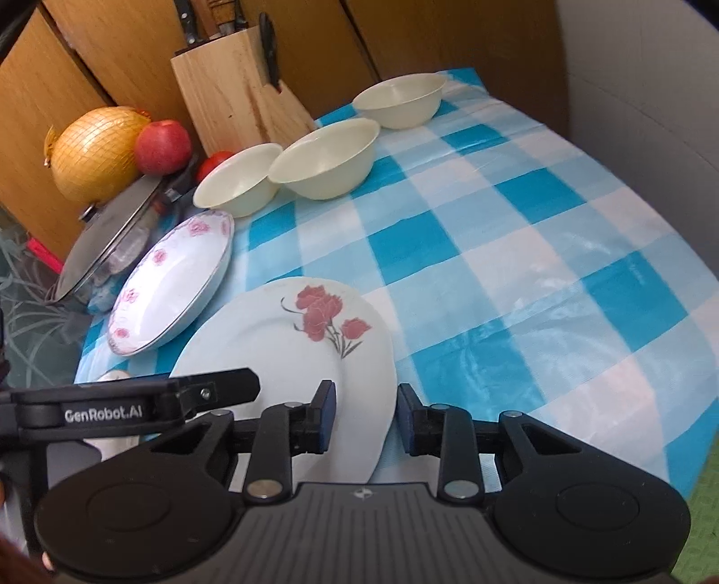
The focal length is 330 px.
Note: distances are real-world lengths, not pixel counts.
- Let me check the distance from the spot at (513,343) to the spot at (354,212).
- 17.8 cm.
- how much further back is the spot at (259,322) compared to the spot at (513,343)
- 4.7 cm.
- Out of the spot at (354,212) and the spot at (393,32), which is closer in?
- The spot at (354,212).
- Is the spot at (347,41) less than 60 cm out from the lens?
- Yes.
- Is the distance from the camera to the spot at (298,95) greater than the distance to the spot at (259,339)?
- Yes.
